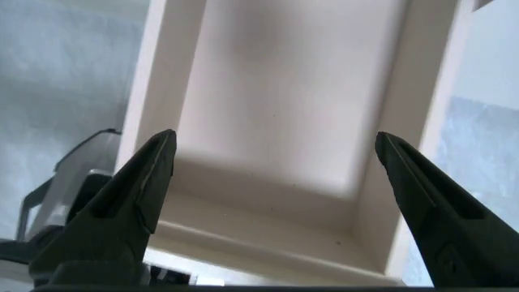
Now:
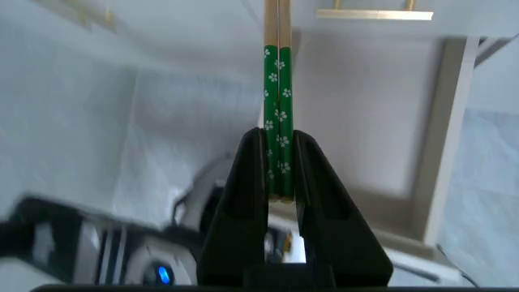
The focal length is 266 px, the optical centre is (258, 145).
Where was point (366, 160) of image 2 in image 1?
[304, 146]
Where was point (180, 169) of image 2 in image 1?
[48, 147]
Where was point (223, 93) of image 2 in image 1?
[111, 41]
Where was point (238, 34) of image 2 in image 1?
out of view
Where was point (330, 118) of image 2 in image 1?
[256, 81]
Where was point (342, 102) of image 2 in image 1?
[274, 59]
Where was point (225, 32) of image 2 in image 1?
out of view
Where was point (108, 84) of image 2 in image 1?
out of view
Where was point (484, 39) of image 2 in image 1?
out of view
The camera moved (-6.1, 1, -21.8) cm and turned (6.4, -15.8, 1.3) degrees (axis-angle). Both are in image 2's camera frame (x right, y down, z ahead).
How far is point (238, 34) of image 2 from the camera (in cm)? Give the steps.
Match in image 1: out of view, so can't triangulate
Depth ≈ 57.6 cm
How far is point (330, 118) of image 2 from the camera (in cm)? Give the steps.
Match in image 1: (256, 81)
Lens distortion: small
With the camera's turn undone = (256, 81) rotated by (-6.4, 15.8, -1.3) degrees = (329, 109)
Shift in y = 109 - 118 = -9 px, too small to triangulate
Depth ≈ 63.8 cm
